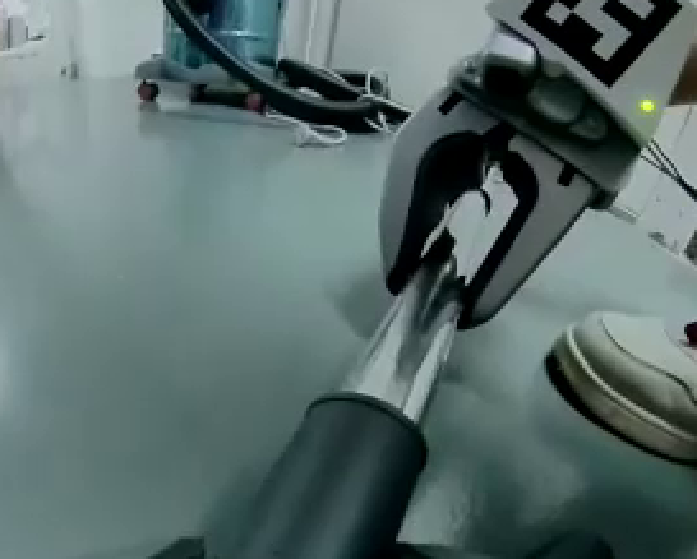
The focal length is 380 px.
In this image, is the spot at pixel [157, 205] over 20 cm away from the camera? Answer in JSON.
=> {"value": true}
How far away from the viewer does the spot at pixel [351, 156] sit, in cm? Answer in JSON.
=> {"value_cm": 65.3}
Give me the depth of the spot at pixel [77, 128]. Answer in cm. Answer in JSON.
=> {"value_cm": 60.6}
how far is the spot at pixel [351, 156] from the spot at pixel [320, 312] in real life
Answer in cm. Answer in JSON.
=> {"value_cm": 46.6}
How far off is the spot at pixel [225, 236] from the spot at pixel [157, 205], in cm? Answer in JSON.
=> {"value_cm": 9.7}
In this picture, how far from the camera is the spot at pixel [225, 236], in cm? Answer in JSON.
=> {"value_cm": 31.5}
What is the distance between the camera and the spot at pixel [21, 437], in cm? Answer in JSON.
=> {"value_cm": 12.0}
